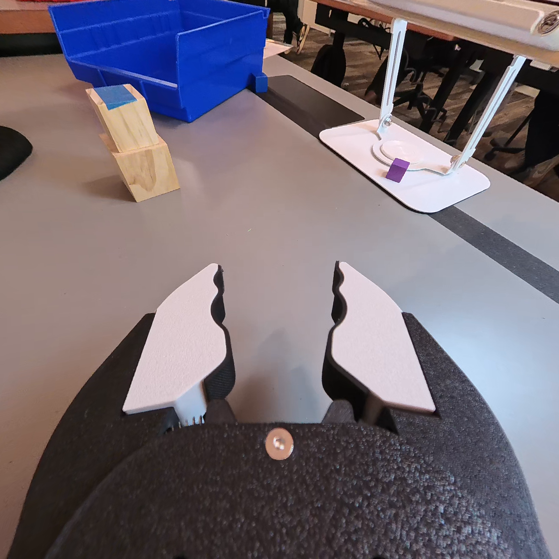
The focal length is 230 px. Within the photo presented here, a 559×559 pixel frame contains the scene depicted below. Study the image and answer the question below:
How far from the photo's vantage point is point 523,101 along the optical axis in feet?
9.084

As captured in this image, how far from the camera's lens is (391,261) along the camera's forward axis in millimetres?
239

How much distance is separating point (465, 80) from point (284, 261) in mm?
4653

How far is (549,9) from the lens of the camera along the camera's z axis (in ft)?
0.535

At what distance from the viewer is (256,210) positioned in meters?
0.269

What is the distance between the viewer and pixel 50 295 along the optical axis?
0.189 meters

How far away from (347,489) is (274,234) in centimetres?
22.4

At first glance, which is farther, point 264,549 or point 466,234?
point 466,234

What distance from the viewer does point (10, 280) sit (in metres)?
0.195

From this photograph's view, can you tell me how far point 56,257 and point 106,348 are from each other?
0.112 metres

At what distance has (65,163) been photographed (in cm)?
29.0

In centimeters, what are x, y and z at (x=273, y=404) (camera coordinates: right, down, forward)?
(-0.4, 8.4, 15.7)

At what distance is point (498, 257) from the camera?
10.01 inches

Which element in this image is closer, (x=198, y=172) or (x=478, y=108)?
(x=198, y=172)

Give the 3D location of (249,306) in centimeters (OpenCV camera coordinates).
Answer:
(-2.5, 2.2, 19.8)

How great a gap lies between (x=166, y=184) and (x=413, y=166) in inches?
13.06

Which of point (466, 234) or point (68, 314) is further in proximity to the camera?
point (466, 234)

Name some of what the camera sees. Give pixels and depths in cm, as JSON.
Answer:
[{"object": "larger bottom cube", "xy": [145, 171], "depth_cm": 24.4}, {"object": "blue bin", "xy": [169, 51], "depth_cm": 50.2}, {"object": "dark strip", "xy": [499, 248], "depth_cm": 26.3}, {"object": "grey table", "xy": [272, 211], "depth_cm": 26.9}, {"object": "small purple block", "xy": [396, 170], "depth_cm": 30.5}, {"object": "smaller cube", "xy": [124, 116], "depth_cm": 20.7}]
